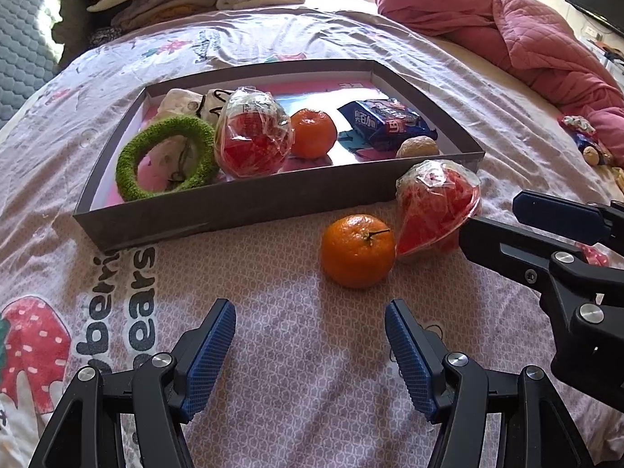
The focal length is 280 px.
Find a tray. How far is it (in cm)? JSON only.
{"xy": [244, 210], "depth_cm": 16.5}
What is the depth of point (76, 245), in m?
0.156
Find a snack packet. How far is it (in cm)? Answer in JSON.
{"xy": [383, 122], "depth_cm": 20.0}
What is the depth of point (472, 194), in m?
0.127
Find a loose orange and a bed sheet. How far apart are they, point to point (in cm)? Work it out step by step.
Loose orange: pixel (358, 250), depth ≈ 13.0 cm
Bed sheet: pixel (272, 296), depth ≈ 14.0 cm
Offset in the image plane ≈ 4.9 cm
Depth offset = 14.0 - 13.0 = 1.0 cm
Straight-line distance = √(offset in the image plane² + depth offset²) = √(4.9² + 1.0²) = 5.0 cm
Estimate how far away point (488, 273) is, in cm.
15.1
